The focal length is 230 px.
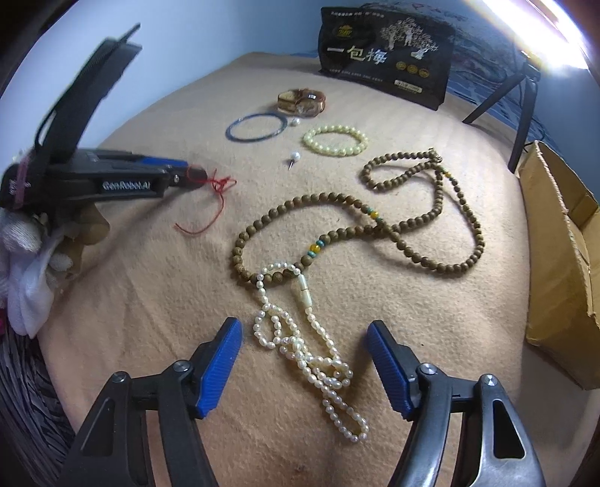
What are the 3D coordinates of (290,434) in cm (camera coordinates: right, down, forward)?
(-0.6, 9.0, 9.4)

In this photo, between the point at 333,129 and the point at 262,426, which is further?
the point at 333,129

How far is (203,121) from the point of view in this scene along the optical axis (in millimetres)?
254

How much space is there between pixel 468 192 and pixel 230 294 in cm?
22.0

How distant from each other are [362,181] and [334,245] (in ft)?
0.221

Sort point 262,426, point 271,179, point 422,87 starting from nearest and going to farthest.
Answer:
1. point 262,426
2. point 271,179
3. point 422,87

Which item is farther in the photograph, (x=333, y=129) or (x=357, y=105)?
(x=357, y=105)

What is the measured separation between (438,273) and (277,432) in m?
0.136

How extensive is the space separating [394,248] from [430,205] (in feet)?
0.194

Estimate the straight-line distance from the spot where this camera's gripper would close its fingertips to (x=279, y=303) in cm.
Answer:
1.8

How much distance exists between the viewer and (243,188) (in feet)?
0.583

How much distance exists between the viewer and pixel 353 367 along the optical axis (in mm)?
110

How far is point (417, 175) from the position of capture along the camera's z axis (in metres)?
0.180

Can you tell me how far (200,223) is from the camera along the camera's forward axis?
0.163m

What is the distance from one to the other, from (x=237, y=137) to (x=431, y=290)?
23.5 centimetres

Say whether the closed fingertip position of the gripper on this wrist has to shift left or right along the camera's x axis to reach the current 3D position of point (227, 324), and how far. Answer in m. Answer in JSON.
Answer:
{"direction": "left", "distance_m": 0.037}

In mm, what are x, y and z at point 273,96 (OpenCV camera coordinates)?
(-42, -245, 280)

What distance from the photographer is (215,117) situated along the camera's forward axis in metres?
0.256

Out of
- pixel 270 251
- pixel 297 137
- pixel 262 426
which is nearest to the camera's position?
pixel 262 426

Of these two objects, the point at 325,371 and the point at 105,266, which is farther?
the point at 105,266

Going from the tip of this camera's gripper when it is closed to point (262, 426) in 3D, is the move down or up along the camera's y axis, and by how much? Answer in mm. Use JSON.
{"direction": "down", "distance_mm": 50}

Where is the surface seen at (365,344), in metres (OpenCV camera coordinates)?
(0.034, 0.046, 0.116)

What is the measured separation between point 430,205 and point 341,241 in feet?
0.277

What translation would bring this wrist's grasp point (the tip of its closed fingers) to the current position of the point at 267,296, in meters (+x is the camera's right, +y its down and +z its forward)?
(-0.021, -0.016, 0.003)

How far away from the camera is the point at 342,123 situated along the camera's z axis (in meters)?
0.228

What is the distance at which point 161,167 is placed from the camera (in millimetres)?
127

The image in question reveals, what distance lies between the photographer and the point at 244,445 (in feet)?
0.297
